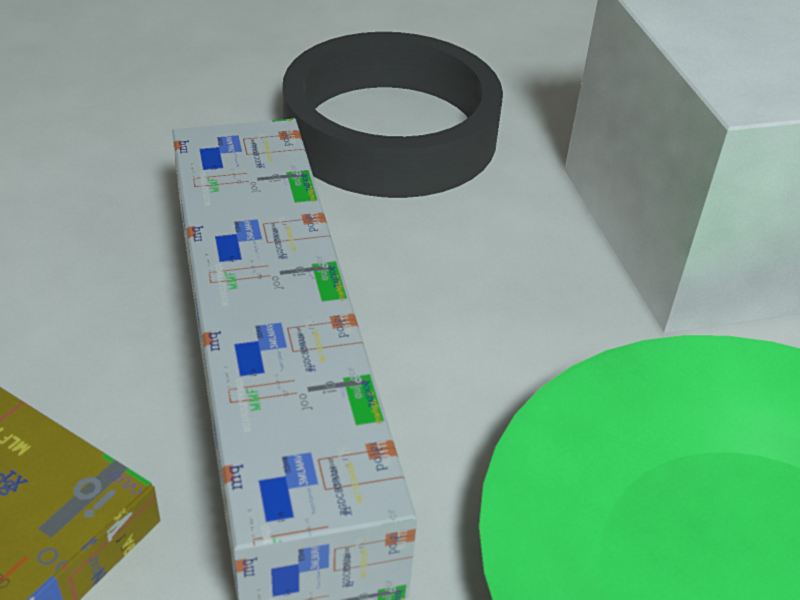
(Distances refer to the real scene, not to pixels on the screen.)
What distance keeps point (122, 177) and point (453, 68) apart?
0.152 m

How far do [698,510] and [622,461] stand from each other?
26 millimetres

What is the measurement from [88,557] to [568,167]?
0.254m

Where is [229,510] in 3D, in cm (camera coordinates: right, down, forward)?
(-4.3, 5.3, 26.0)

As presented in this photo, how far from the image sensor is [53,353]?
349mm

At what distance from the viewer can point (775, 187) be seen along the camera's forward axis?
0.334 m

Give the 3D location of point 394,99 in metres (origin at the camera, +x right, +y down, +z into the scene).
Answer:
(-0.003, -0.092, 0.476)

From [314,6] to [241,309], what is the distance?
0.273 meters

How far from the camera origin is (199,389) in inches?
13.40

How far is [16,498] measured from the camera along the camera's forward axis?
0.284 meters

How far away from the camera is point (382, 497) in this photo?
265 mm

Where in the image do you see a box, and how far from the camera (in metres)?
(288, 376), 0.294 metres

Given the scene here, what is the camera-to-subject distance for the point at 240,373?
294 mm

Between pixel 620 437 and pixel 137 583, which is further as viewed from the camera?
pixel 620 437

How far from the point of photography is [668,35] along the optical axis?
35.3 centimetres

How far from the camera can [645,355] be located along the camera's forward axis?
336mm

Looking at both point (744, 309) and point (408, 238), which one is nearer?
point (744, 309)

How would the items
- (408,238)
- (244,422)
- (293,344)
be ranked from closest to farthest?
(244,422) → (293,344) → (408,238)
